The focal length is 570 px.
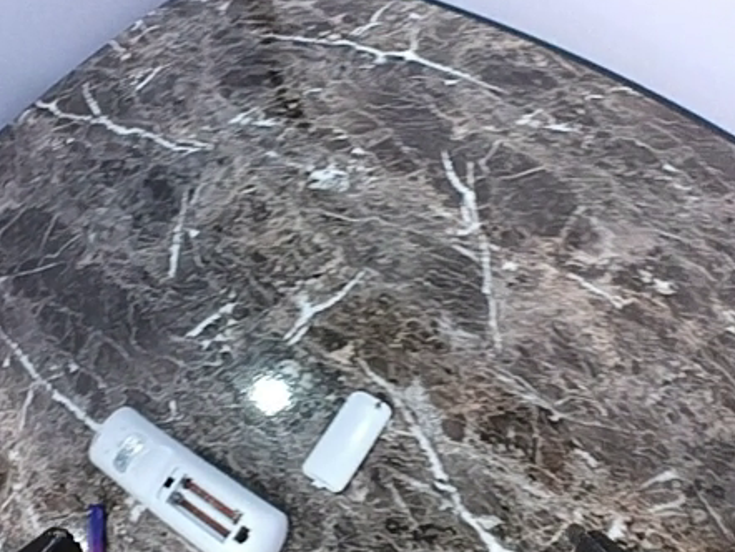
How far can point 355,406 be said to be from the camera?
0.335 metres

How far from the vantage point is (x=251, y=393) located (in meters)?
0.353

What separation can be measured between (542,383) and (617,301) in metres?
0.078

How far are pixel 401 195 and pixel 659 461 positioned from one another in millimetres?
256

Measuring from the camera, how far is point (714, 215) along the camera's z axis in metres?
0.377

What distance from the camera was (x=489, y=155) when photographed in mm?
430

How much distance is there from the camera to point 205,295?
15.63 inches

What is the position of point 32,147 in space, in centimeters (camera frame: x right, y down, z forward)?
(-35.8, -14.1, 52.9)

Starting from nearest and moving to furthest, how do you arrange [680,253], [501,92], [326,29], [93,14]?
[680,253] → [501,92] → [326,29] → [93,14]

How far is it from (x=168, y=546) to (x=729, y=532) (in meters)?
0.336

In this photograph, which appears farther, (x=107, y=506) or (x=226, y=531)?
(x=107, y=506)

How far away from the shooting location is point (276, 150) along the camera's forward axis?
1.521 ft

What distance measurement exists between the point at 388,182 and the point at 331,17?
246 millimetres

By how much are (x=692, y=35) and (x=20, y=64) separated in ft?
2.384

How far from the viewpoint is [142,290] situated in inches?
16.03

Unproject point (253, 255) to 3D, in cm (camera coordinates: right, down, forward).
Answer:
(-8.3, -1.5, 41.0)

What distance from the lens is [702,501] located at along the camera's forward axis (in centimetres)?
27.9

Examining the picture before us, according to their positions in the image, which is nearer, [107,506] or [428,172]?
[107,506]

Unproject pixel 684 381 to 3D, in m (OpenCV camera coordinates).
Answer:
(0.200, 0.065, 0.318)

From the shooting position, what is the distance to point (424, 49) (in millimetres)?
511

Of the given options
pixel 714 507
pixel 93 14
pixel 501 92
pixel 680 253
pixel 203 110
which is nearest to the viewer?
pixel 714 507

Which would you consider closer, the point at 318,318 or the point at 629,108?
the point at 318,318

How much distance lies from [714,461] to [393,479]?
0.646ft
